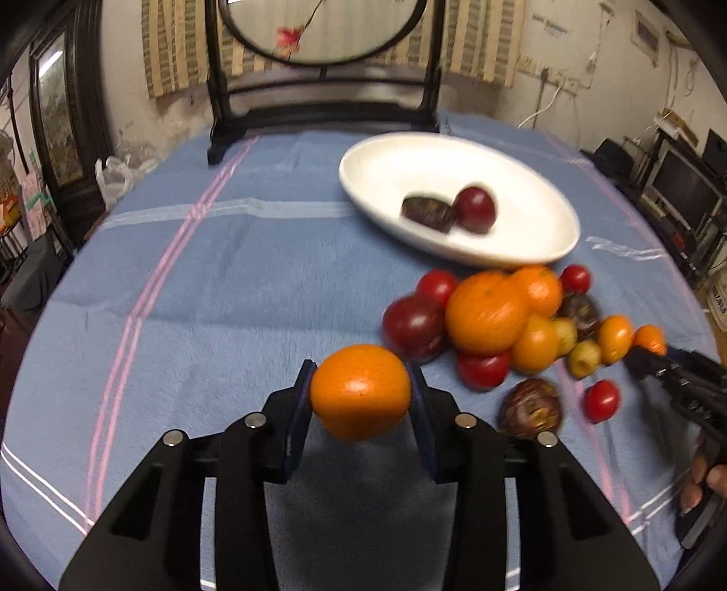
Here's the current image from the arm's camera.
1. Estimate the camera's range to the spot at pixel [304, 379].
10.0 cm
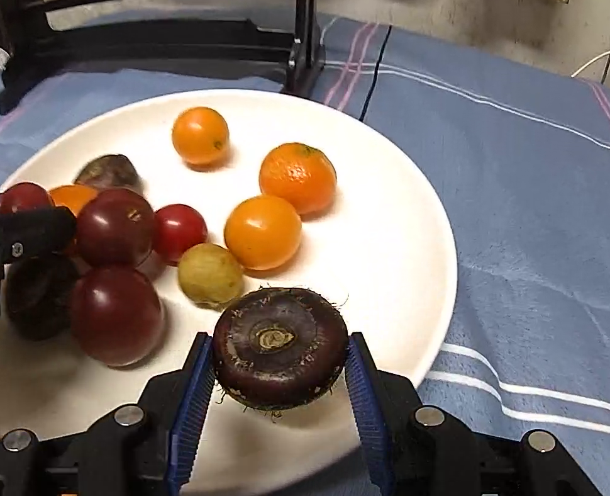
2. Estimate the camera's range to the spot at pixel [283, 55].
32.0 cm
